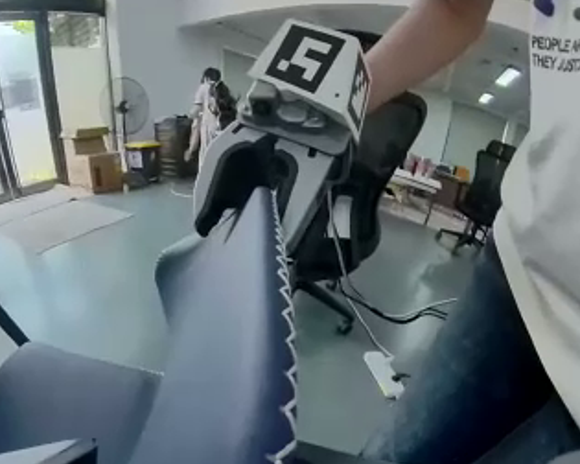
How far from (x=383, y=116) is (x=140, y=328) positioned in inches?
52.19

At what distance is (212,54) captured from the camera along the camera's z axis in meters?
5.22

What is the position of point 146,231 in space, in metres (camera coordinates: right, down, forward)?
(-1.195, -0.050, 2.180)

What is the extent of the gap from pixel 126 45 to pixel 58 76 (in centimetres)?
114.6

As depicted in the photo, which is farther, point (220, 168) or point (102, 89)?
point (102, 89)

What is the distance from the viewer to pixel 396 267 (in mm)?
2391

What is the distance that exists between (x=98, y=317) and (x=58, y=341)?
247mm

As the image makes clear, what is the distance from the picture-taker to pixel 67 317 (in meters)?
1.02

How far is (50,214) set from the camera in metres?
2.26

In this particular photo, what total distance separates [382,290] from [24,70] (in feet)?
15.47

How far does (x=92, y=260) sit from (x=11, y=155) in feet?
9.01

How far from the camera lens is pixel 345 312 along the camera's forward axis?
1.40 meters

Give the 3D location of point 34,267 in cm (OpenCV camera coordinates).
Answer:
(-168.9, 15.8, 133.6)

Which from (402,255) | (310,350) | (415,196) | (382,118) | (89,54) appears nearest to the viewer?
(382,118)

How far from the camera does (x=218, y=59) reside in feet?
17.66

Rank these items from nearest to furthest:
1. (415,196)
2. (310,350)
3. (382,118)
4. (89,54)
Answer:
(382,118) → (310,350) → (89,54) → (415,196)

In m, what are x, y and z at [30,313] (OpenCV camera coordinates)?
(-1.309, 0.373, 0.961)

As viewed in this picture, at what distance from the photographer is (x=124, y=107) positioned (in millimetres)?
3552

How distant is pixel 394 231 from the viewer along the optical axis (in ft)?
11.02

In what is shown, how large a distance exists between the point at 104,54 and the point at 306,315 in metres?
4.73

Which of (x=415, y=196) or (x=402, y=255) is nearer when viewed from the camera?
(x=402, y=255)

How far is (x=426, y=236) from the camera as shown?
350.4 centimetres

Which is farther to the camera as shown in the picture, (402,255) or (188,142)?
(188,142)
